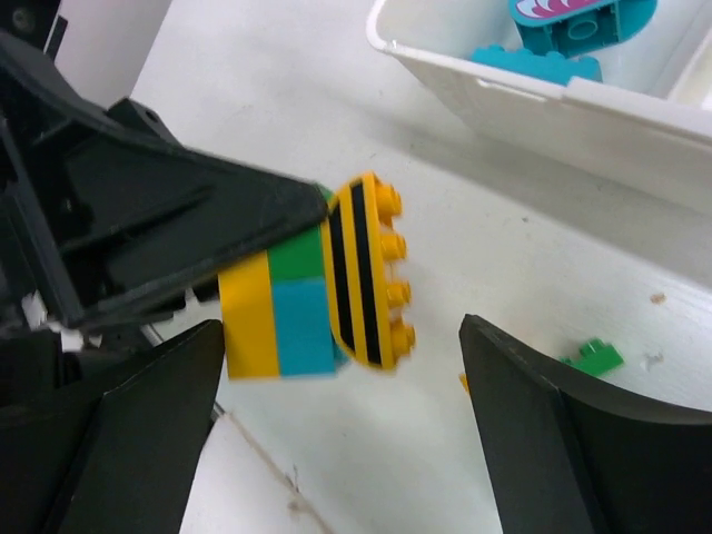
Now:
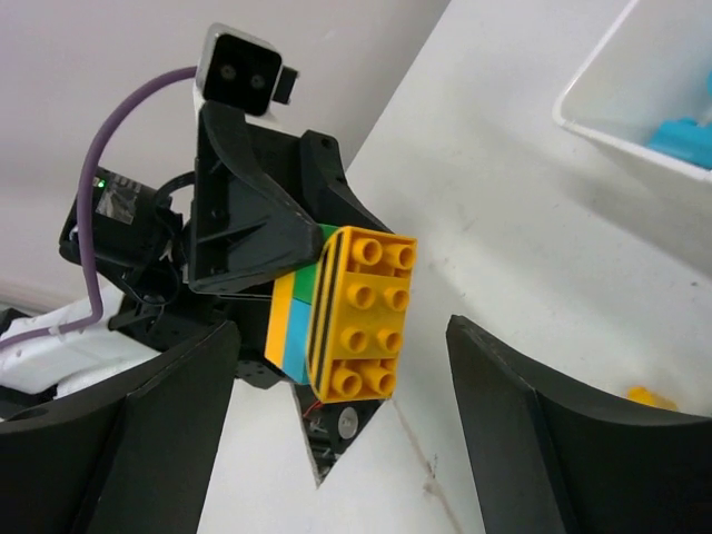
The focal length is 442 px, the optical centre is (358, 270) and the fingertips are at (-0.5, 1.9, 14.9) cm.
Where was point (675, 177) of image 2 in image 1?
[512, 102]
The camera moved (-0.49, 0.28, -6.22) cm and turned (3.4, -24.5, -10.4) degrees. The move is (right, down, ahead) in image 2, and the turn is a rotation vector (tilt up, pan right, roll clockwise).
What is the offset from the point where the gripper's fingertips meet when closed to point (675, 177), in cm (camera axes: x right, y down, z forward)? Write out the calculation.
Match in image 1: (512, 102)
Lens distortion: small
Corrected for the turn = (512, 102) rotated by (-3.4, 24.5, 10.4) degrees = (811, 143)
Parallax in x = 811 - 675 = 136 px
Pixels from centre = 811 - 358 = 453 px
Depth = (focal length * move right - pixels from centre * move ahead) / parallax = (442 * (-0.49) - 453 * (-6.22)) / 136 = (-216.58 - (-2817.66)) / 136 = 2601.08 / 136 = 19.1 cm
Right of the camera ~ 14.0 cm
Down from the camera ~ -4.1 cm
From the fingertips = (right, down, depth) - fingertips = (14.0, -4.1, 19.1) - (-0.5, 1.9, 14.9) = (14.5, -6.0, 4.2) cm
If I closed now, would that point be between the fingertips? no
